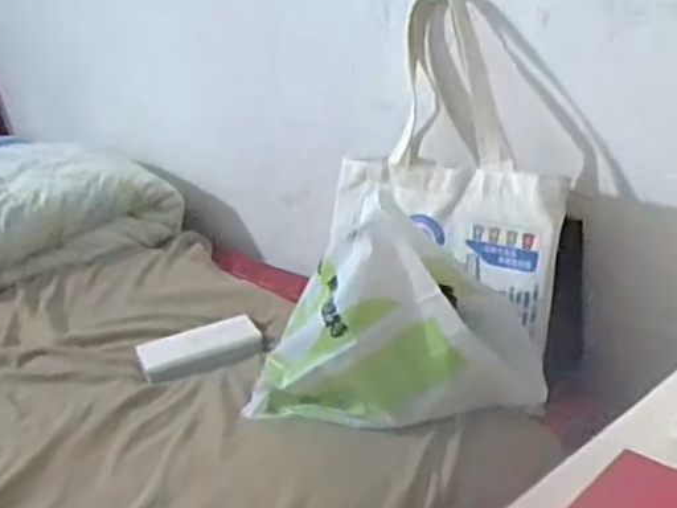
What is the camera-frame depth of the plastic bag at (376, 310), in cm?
88.6
